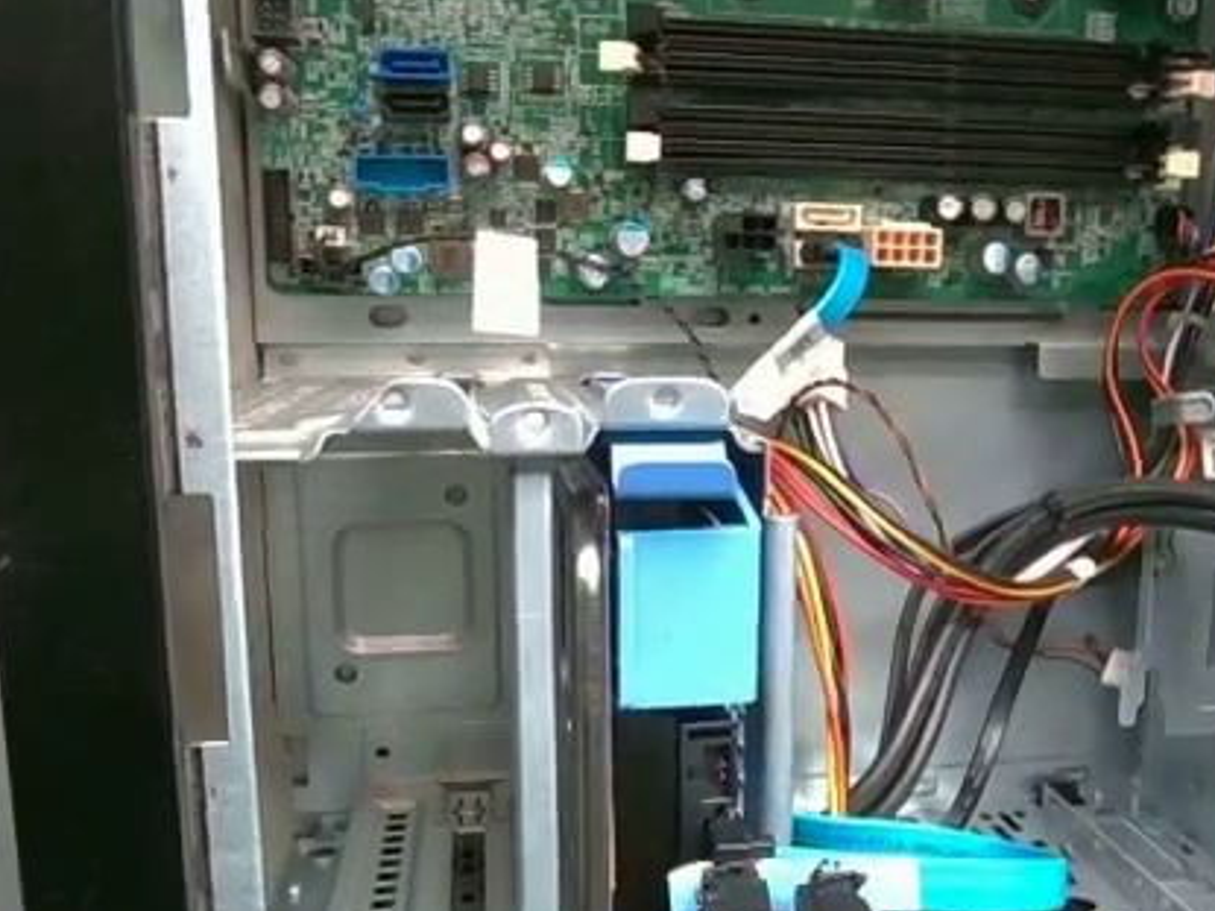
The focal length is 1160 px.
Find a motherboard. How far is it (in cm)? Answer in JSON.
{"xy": [701, 36], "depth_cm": 28.4}
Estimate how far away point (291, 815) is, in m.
0.30
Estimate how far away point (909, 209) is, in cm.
30.5
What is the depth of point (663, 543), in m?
0.17
